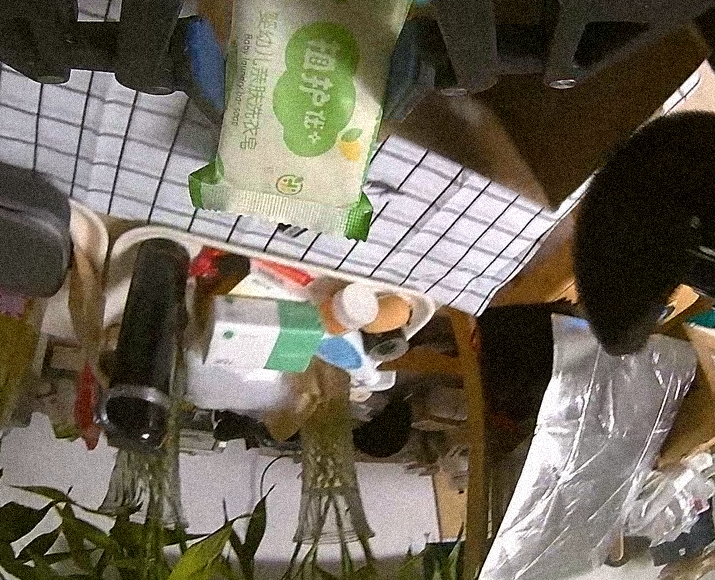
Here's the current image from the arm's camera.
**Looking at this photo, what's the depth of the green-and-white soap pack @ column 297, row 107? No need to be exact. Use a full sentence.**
Relative to the camera, the green-and-white soap pack @ column 297, row 107 sits at a depth of 5 inches.

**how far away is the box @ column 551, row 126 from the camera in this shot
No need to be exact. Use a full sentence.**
The box @ column 551, row 126 lies at roughly 13 inches from the camera.

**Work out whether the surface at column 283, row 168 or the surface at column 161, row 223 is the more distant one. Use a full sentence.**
Of the surface at column 283, row 168 and the surface at column 161, row 223, the more distant from the viewpoint is the surface at column 161, row 223.

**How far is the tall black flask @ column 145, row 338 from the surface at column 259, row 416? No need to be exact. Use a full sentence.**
The distance of the tall black flask @ column 145, row 338 from the surface at column 259, row 416 is about 13 inches.

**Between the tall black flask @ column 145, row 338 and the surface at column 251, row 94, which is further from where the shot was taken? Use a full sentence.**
As for the surface at column 251, row 94 and the tall black flask @ column 145, row 338, the farther away is the tall black flask @ column 145, row 338.

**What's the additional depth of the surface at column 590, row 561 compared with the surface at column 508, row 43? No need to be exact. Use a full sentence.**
How much farther the surface at column 590, row 561 is than the surface at column 508, row 43 from the camera: 32 inches.

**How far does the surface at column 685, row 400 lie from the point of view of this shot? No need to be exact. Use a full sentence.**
Along the camera's viewing axis, the surface at column 685, row 400 is 36 inches out.

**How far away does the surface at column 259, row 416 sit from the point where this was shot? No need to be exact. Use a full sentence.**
Measured from the camera, the surface at column 259, row 416 is 29 inches away.

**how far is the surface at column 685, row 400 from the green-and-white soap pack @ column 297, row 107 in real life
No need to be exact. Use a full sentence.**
Between the green-and-white soap pack @ column 297, row 107 and the surface at column 685, row 400, the distance is 44 inches.

